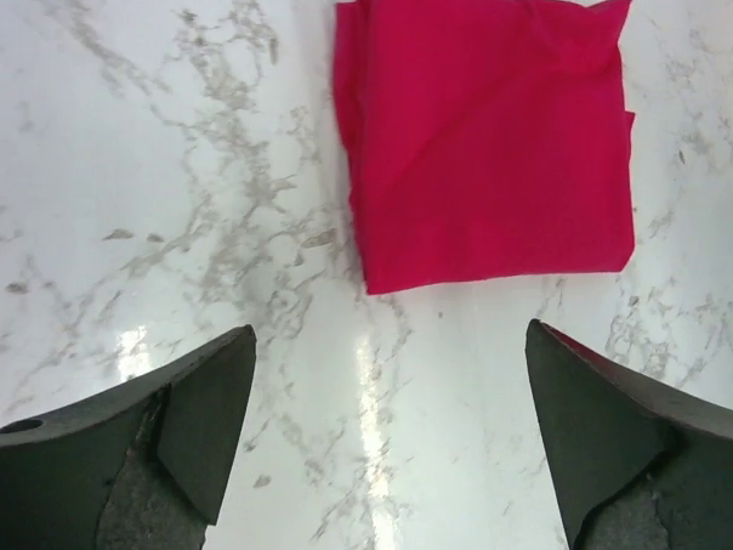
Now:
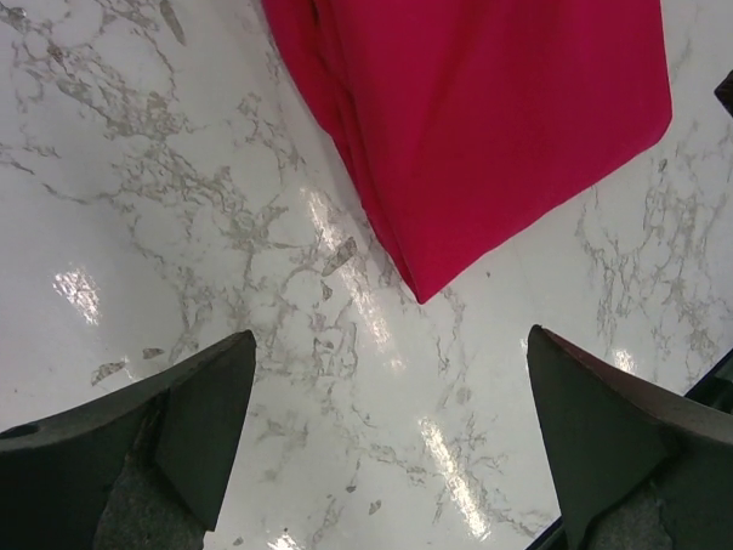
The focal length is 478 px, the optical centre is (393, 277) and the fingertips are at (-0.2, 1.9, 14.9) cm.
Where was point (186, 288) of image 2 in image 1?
[200, 206]
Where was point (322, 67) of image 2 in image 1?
[354, 103]
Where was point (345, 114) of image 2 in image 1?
[358, 135]
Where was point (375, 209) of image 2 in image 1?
[354, 207]
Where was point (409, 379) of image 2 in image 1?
[340, 370]
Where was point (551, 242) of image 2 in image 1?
[507, 317]
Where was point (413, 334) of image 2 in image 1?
[357, 331]
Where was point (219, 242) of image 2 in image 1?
[237, 186]
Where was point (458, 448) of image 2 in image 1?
[362, 469]
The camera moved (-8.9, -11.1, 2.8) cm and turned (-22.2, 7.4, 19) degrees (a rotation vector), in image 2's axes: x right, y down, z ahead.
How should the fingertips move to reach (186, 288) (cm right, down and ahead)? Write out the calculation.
In image 1: (200, 206)
Lens distortion: small
Without the rotation = (200, 206) rotated by (22.2, -7.4, -19) degrees = (45, 82)
Disparity in y = 82 - 288 = -206 px
Pixels from centre = 82 - 277 = -195 px
Depth = (focal length * move down - pixels from centre * move ahead) / disparity = (478 * (-11.1) - (-195) * 2.8) / (-206) = (-5305.8 - (-546)) / (-206) = -4759.8 / (-206) = 23.1 cm
Right of the camera = (x - centre x) * depth / focal length = (186 - 393) * 23.1 / 478 = -10.0 cm
Down from the camera = (y - centre y) * depth / focal length = (288 - 277) * 23.1 / 478 = 0.5 cm
Offset = (right, down, depth) - fingertips = (-10.0, 0.5, 23.1) - (-0.2, 1.9, 14.9) = (-9.8, -1.4, 8.2) cm
Is that point where the fingertips would close? no
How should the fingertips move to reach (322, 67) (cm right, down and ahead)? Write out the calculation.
In image 1: (354, 103)
Lens distortion: small
Without the rotation = (354, 103) rotated by (22.2, -7.4, -19) degrees = (164, -119)
Disparity in y = -119 - 67 = -186 px
Pixels from centre = -119 - 277 = -396 px
Depth = (focal length * move down - pixels from centre * move ahead) / disparity = (478 * (-11.1) - (-396) * 2.8) / (-186) = (-5305.8 - (-1108.8)) / (-186) = -4197 / (-186) = 22.6 cm
Right of the camera = (x - centre x) * depth / focal length = (322 - 393) * 22.6 / 478 = -3.4 cm
Down from the camera = (y - centre y) * depth / focal length = (67 - 277) * 22.6 / 478 = -9.9 cm
Offset = (right, down, depth) - fingertips = (-3.4, -9.9, 22.6) - (-0.2, 1.9, 14.9) = (-3.2, -11.8, 7.7) cm
Is that point where the fingertips would close? no
